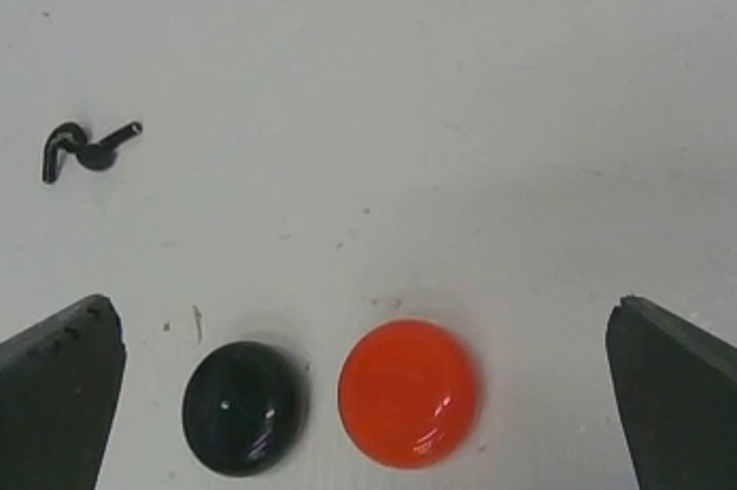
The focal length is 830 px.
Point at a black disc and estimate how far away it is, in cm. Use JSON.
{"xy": [247, 393], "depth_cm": 29.5}
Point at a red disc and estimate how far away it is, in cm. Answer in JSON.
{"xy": [406, 382], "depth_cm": 26.9}
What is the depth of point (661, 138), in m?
0.274
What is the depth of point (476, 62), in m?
0.315
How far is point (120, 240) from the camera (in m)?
0.373
